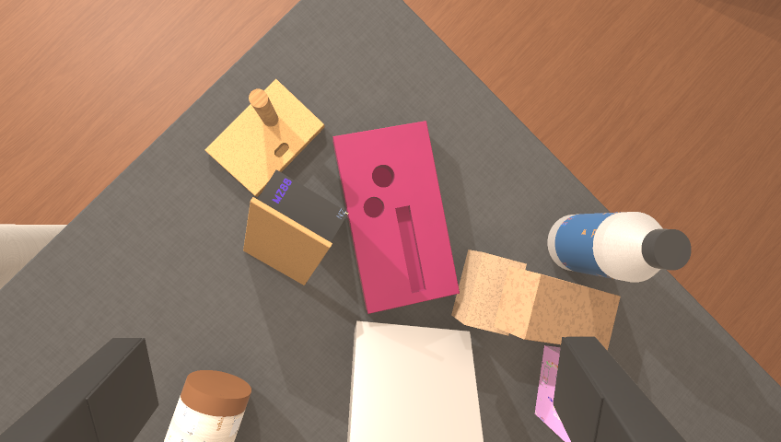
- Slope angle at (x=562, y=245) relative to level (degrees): 90
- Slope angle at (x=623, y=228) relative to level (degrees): 59
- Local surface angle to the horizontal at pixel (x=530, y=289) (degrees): 64
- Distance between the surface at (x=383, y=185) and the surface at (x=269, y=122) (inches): 4.6
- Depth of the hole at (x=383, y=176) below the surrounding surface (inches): 0.8
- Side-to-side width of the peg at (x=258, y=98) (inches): 0.6
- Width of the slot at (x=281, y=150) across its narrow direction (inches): 0.3
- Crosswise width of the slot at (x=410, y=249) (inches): 0.5
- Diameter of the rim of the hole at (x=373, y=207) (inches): 0.7
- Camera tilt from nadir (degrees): 8
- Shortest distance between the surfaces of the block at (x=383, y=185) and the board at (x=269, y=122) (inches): 0.6
